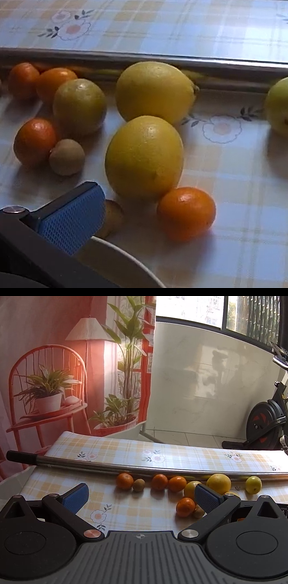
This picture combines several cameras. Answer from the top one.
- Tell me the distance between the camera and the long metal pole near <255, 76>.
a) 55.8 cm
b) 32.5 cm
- b
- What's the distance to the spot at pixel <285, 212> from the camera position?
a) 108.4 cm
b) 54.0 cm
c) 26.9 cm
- c
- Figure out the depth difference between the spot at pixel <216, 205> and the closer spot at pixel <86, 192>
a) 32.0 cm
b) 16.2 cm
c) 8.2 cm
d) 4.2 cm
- b
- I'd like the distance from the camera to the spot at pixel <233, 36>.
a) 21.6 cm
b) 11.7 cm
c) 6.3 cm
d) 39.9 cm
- d
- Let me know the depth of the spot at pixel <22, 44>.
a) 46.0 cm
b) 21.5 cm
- a
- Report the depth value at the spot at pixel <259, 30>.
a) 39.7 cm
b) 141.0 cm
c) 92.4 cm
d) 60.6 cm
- a
